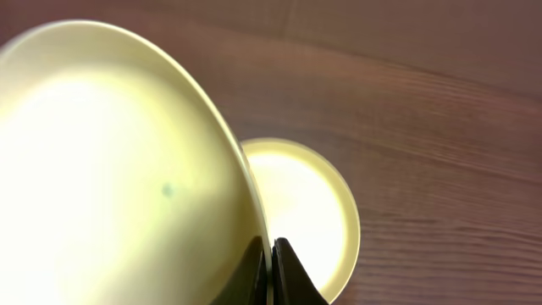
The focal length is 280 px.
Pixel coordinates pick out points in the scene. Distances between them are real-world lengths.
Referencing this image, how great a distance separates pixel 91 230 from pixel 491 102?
564mm

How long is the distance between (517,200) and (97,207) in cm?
49.9

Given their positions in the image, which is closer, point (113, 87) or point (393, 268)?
point (113, 87)

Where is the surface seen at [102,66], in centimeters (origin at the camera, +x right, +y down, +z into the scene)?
(-7.5, -3.8, 12.2)

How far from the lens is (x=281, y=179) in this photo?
1.018 ft

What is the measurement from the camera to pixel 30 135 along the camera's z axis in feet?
0.443

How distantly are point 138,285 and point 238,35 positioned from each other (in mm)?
371

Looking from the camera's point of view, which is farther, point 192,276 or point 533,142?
point 533,142

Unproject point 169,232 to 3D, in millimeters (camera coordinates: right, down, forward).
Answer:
(-42, 35, 117)

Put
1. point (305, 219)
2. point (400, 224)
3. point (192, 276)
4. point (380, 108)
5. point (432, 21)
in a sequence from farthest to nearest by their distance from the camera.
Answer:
point (432, 21) → point (380, 108) → point (400, 224) → point (305, 219) → point (192, 276)

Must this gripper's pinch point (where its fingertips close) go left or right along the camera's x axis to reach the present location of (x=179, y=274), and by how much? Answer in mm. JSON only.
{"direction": "left", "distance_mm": 37}

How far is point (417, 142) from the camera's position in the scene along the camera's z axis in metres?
0.390

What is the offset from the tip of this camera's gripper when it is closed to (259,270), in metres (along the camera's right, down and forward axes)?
(-0.002, -0.004, -0.025)

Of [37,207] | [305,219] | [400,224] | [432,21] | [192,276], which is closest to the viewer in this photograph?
[192,276]

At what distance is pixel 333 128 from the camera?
1.229ft

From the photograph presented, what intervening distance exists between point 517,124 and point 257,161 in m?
0.435

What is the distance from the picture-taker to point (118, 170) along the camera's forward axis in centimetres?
12.6

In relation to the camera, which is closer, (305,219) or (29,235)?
(29,235)

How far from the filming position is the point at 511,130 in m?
0.431

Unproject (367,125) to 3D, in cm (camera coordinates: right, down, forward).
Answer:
(13.9, -3.6, 38.7)

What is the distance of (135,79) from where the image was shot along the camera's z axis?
12.0cm

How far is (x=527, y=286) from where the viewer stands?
33.4cm

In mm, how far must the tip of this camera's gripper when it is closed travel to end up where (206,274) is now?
34

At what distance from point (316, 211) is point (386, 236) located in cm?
10.0

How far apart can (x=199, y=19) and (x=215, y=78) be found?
0.352 ft

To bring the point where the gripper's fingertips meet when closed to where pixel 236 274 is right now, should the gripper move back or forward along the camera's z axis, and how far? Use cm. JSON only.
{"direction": "back", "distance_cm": 2.9}

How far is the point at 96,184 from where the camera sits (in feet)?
0.424
